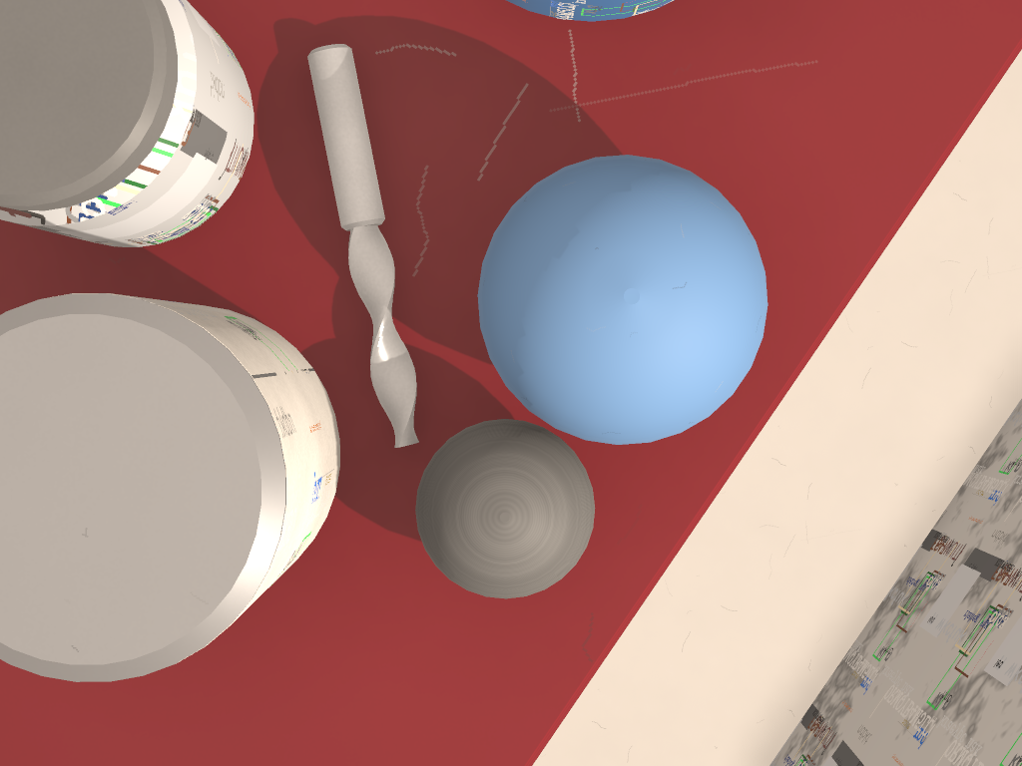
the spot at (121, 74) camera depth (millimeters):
325
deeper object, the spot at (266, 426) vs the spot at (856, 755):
spot at (856, 755)
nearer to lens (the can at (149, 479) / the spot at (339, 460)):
can at (149, 479)
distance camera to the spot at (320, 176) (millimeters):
427
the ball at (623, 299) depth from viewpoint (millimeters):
361
